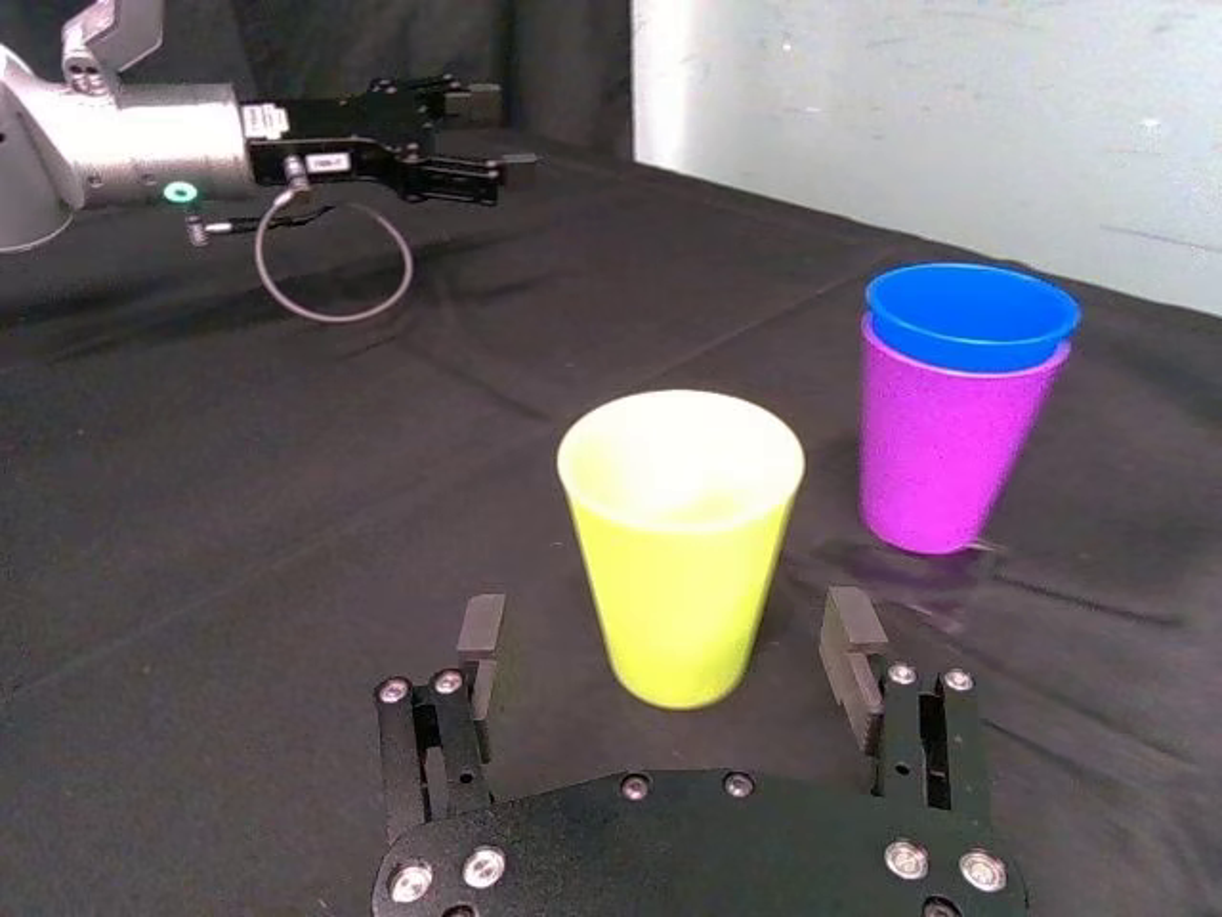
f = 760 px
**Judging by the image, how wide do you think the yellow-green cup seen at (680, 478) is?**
Just about 5.5 cm.

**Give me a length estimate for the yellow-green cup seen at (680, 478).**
9.1 cm, roughly.

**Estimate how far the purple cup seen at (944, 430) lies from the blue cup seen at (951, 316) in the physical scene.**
Estimated: 6.0 cm.

